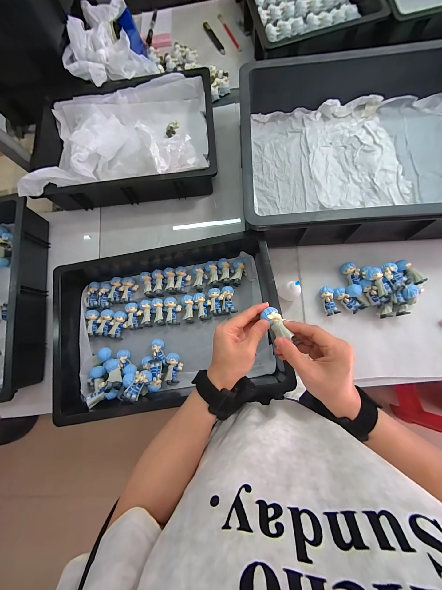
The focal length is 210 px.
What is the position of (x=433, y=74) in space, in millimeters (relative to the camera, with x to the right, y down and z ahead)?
(501, -518, 506)

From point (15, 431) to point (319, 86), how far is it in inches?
78.14

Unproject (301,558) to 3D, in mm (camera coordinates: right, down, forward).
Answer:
(57, 186, 152)

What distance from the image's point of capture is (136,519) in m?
0.22

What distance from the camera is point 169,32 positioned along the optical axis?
677 millimetres

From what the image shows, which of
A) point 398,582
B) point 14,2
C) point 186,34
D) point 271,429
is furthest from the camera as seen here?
point 186,34

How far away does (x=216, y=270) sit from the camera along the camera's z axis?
493mm

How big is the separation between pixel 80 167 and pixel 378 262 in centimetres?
69.5

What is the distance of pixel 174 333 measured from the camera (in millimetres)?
496

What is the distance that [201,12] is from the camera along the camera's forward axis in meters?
0.68

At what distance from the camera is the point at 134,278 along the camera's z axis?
1.700ft

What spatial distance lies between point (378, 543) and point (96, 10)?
105.5 centimetres

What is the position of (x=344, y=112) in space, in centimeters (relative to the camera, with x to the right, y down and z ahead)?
(31.9, -47.2, 55.5)

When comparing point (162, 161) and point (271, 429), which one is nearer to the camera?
point (271, 429)

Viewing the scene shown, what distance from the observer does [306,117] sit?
568 millimetres

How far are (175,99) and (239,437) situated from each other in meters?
0.77

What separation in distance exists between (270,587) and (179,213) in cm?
60.7

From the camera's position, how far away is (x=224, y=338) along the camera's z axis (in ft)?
0.92

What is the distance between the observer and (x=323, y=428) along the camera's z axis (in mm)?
254

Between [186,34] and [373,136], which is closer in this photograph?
[373,136]

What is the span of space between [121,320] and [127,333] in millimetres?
34

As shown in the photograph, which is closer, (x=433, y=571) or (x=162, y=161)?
(x=433, y=571)

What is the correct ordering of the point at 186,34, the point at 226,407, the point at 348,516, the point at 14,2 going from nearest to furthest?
the point at 348,516, the point at 226,407, the point at 14,2, the point at 186,34
